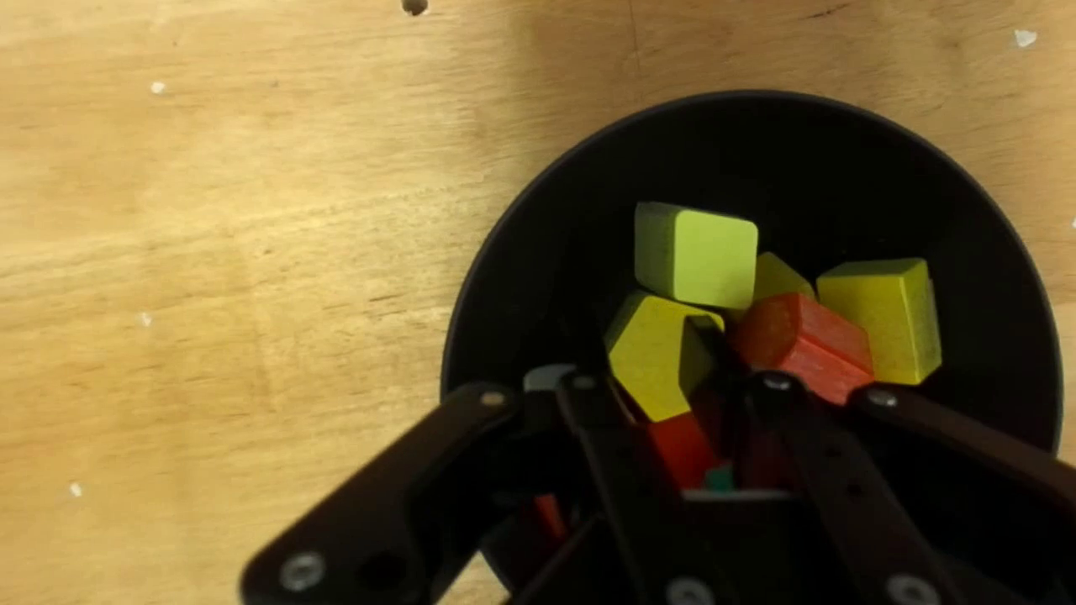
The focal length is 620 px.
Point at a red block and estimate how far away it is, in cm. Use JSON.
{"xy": [797, 339], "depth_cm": 17.4}
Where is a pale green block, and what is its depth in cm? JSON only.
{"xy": [696, 246], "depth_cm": 18.8}
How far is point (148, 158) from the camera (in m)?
0.236
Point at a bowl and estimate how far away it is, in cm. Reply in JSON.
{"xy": [790, 160], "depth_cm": 19.2}
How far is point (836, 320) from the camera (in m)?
0.189
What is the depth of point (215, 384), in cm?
24.0
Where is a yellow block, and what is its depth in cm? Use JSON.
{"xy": [644, 334], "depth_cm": 19.3}
